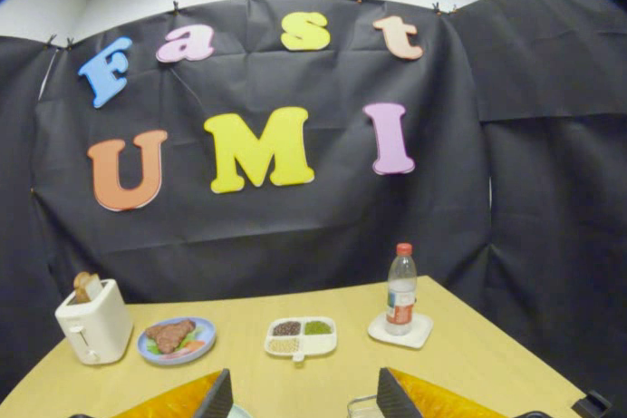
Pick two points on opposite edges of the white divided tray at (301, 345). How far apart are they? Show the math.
True size ≈ 15.9 cm
Edges: (265, 339), (336, 339)
Apparent size = 336 − 265 = 71 px
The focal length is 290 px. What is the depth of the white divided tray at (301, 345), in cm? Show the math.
Depth = focal length × true size / apparent size = 290 × 15.9 / 71 = 64.9 cm
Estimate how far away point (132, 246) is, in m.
0.917
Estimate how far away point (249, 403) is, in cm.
44.0
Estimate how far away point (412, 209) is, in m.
1.046
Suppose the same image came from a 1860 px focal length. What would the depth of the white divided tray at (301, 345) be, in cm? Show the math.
Depth = focal length × true size / apparent size = 1860 × 15.9 / 71 = 416.5 cm
